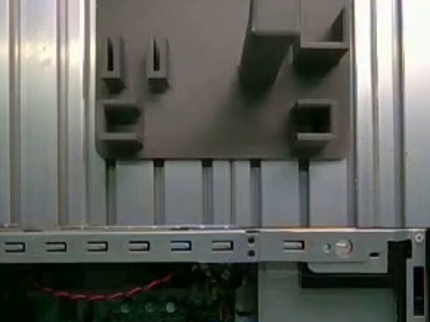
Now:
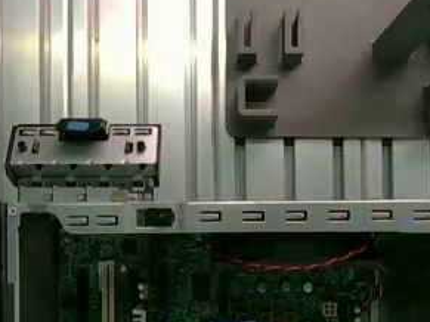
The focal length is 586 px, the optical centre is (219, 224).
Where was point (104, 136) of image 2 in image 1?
out of view
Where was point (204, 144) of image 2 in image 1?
[76, 164]
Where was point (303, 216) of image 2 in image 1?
[104, 246]
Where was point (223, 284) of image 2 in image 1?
[89, 303]
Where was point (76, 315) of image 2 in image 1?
out of view
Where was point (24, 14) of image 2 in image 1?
out of view
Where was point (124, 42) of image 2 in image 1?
out of view
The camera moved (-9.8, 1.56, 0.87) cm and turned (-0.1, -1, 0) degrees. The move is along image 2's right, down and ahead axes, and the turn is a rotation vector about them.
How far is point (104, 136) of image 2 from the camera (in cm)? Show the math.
Same point in image 1: out of view, so can't triangulate
Depth ≈ 34.0 cm
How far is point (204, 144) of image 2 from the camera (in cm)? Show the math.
Same point in image 1: (76, 164)
Lens distortion: small
With the camera's turn undone = (76, 164) rotated by (0.1, 1, 0) degrees = (87, 163)
Shift in x = 87 - 204 = -117 px
Pixels from centre = 87 - 219 = -132 px
Depth = (focal length × move right - pixels from centre × move ahead) / shift = (586 × (-9.8) - (-132) × 0.87) / (-117) = (-5742.8 - (-114.84)) / (-117) = -5627.96 / (-117) = 48.1 cm
